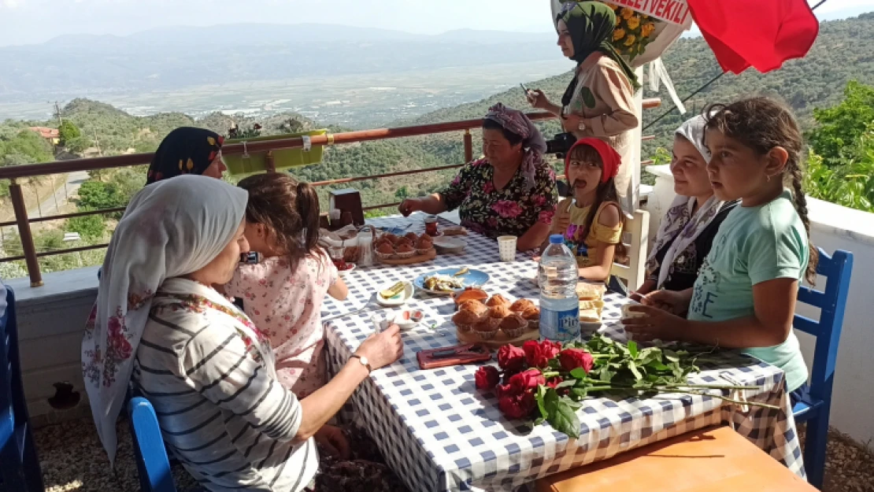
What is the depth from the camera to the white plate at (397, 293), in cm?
207.7
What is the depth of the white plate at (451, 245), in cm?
266.2
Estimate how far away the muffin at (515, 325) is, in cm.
167.5
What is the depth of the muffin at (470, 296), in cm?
199.0
